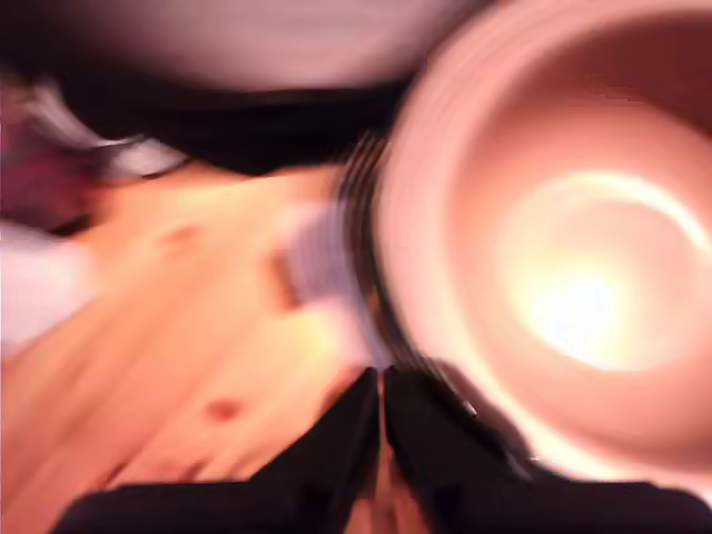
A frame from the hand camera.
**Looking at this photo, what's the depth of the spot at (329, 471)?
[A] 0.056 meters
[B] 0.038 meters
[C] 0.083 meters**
C

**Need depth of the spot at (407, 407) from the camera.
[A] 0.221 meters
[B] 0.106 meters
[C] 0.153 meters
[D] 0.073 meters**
B

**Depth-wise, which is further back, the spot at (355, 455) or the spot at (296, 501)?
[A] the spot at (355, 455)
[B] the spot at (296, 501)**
A

